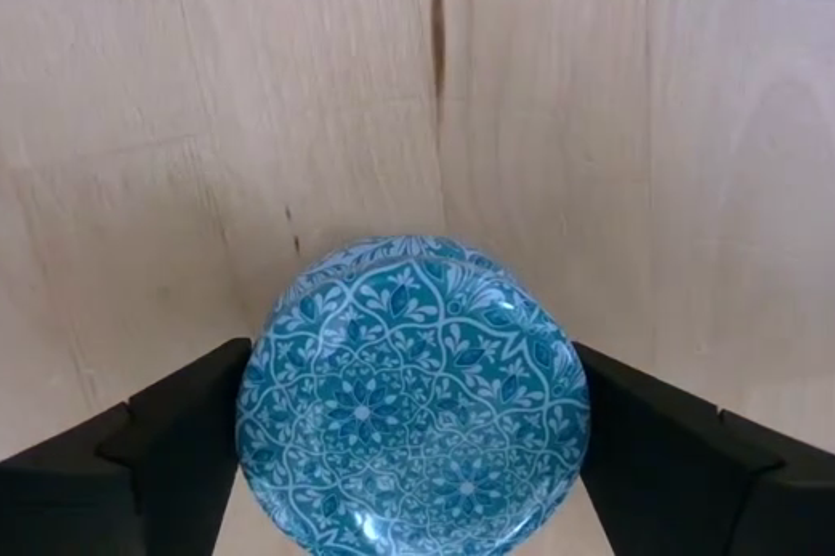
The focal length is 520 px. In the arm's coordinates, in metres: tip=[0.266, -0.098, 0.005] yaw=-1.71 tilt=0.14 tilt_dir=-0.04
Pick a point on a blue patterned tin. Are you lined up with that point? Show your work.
Blue patterned tin: pixel (415, 394)
Going straight down, the gripper lands at: (402, 362)
Gap right in the image ~ 0.000 m
Gap up in the image ~ 0.004 m
Image right, in the arm's axes = (cos(yaw), sin(yaw)) = (cos(-1.71), sin(-1.71)) = (-0.139, -0.990)
Image up, in the arm's axes = (-sin(yaw), cos(yaw)) = (0.990, -0.139)
Move = gap right * image right + gap up * image up = 0.000 * (-0.139, -0.990) + 0.004 * (0.990, -0.139) = (0.004, -0.001) m
Goal = tip + move = (0.266, -0.098) + (0.004, -0.001) = (0.270, -0.099) m
Distance to move = sqrt(0.004**2 + (-0.001)**2) = 0.004 m
Lined up (within 0.02 m)? 0.004 < 0.02, so yes
